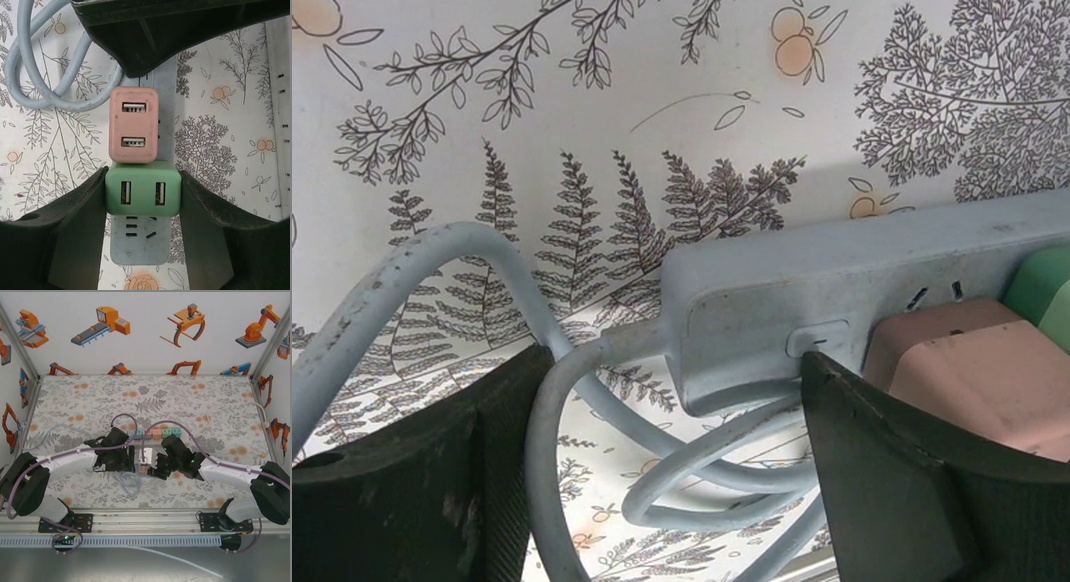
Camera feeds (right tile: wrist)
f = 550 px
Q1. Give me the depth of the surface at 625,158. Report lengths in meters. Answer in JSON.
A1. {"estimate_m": 0.137}

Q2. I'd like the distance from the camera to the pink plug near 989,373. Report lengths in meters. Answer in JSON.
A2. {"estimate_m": 0.130}

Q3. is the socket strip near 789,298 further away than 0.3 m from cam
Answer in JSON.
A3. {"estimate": false}

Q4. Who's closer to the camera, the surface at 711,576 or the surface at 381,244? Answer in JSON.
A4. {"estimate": "surface at 381,244"}

